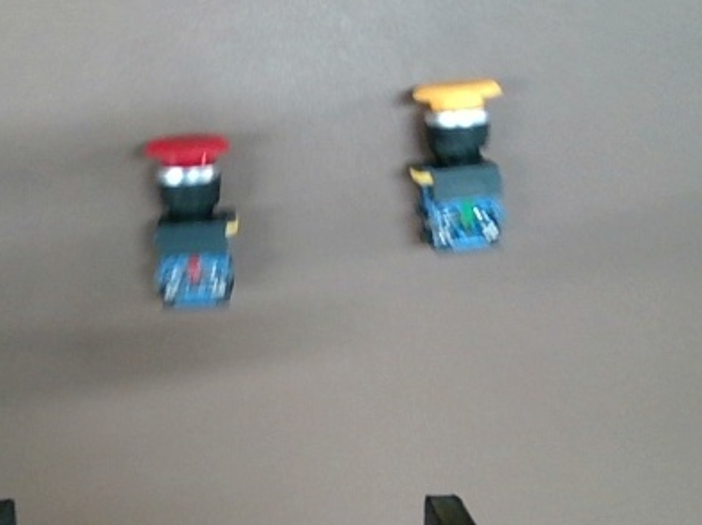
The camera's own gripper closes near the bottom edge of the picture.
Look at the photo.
What distance along the pointing axis separates the jaws from the red-capped button at (193, 218)? Answer in a sentence.

The along-axis distance from the fingertips to the red-capped button at (193, 218) works out to 16.7 cm.

how far left-right is the red-capped button at (193, 218) relative to the hand
Answer in a sentence.

Centering the tool tip on the red-capped button at (193, 218) calls for a sideways translation of 2.1 cm left.

how much do i slide the jaws over and up or down so they're lined up on the orange-yellow-capped button at (461, 177)
Answer in a sentence.

The alignment correction needed for the orange-yellow-capped button at (461, 177) in the gripper's frame is 10.1 cm right and 7.8 cm up.

